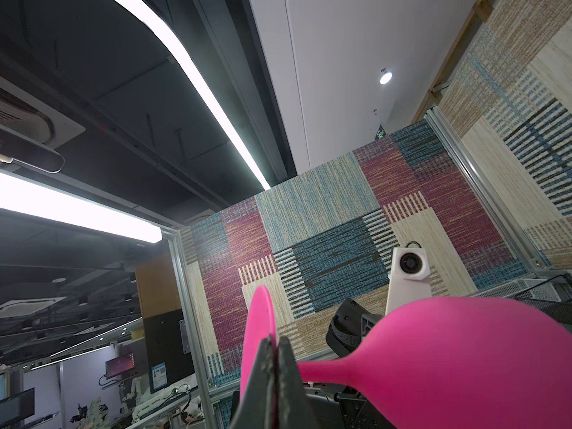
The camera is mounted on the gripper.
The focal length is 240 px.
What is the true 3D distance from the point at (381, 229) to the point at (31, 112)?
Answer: 2.1 m
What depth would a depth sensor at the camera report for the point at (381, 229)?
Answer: 0.8 m
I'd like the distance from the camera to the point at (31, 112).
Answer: 1.4 m
